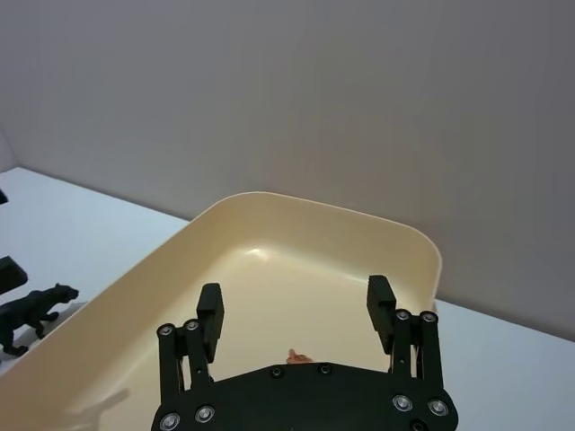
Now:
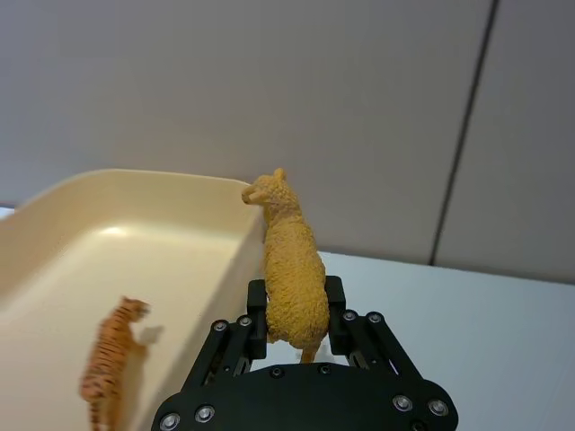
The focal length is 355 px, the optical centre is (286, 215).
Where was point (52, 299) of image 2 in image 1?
hidden
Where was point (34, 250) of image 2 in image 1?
[187, 268]
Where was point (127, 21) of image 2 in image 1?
[322, 46]
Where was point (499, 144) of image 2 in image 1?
out of view
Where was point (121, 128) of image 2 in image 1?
[285, 153]
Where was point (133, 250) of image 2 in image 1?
[276, 278]
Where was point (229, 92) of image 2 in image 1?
[427, 131]
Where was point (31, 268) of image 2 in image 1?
[184, 285]
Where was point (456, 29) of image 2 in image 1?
out of view
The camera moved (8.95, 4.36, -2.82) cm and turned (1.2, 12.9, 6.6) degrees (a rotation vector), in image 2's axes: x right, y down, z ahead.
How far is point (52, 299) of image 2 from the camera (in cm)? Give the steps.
Same point in image 1: hidden, so can't triangulate
Depth ≈ 36.3 cm
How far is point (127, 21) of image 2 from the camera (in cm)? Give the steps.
Same point in image 1: (322, 46)
Lens distortion: small
Without the rotation = (322, 46) rotated by (-1.2, -12.9, -6.6) degrees = (223, 55)
Disparity in x = 223 − 127 = 96 px
Pixels from centre = 223 − 286 = -63 px
Depth = (focal length × move right − pixels from centre × move ahead) / disparity = (355 × 8.95 − (-63) × (-2.82)) / 96 = (3177.25 − 177.66) / 96 = 2999.59 / 96 = 31.2 cm
